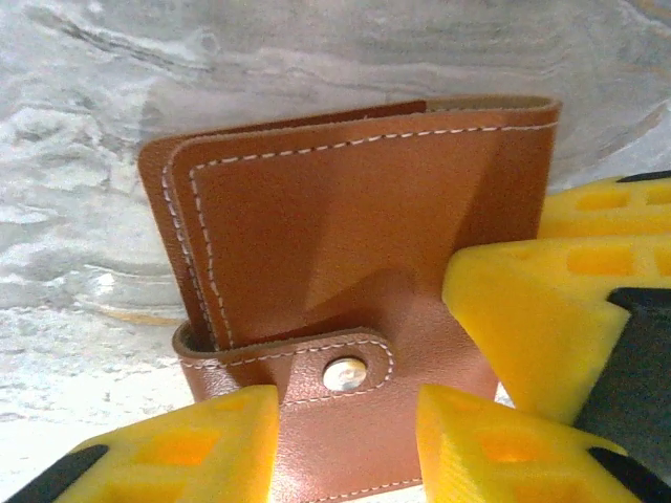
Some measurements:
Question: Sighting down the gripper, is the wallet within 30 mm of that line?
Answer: no

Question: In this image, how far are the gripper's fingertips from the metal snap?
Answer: 9 mm

